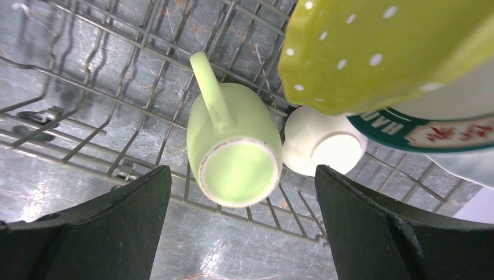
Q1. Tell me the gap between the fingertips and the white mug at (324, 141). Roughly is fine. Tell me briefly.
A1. Looks like 124 mm.

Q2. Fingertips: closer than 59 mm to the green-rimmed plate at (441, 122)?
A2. no

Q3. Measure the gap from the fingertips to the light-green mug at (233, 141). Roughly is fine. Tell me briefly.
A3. Approximately 22 mm.

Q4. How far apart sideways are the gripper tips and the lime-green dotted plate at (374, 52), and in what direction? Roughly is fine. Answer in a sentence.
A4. I'd say 73 mm to the right.

